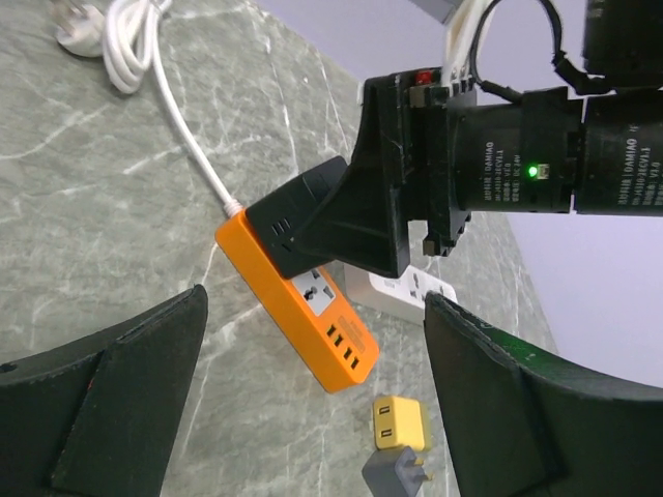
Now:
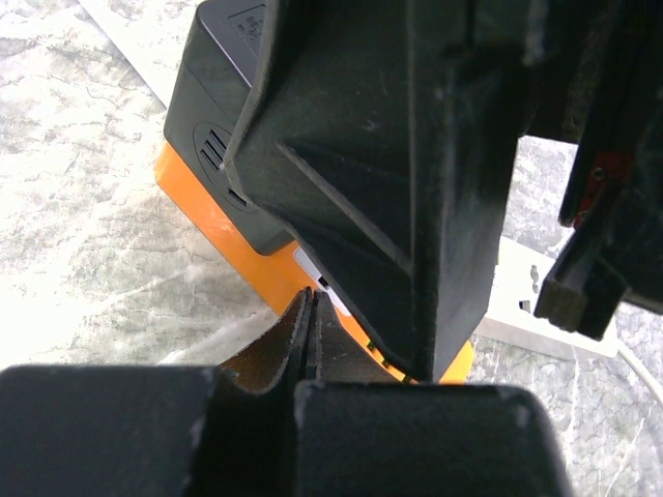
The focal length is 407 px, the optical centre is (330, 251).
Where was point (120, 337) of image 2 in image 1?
[238, 294]
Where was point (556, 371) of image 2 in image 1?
hidden
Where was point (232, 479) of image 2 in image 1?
on the gripper
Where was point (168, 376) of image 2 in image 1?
on the gripper
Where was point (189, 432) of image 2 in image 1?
on the gripper
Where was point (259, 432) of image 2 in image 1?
on the gripper
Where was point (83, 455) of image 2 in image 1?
on the gripper
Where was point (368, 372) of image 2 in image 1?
on the gripper
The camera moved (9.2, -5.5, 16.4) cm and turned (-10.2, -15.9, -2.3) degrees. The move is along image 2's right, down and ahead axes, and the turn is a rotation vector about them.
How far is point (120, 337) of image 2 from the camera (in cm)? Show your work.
Same point in image 1: (238, 294)
Lens distortion: small
With the camera's turn undone = (238, 294) rotated by (10.2, 15.9, 2.3) degrees = (353, 219)
Shift in x = 353 − 120 = 233 px
Pixels from centre = 353 − 330 = 23 px
Depth = (focal length × move right − pixels from centre × move ahead) ÷ shift = (407 × 9.2 − 23 × 16.4) ÷ 233 = (3744.4 − 377.2) ÷ 233 = 3367.2 ÷ 233 = 14.5 cm
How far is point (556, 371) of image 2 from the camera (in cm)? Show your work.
Same point in image 1: hidden, so can't triangulate
Depth ≈ 26.5 cm
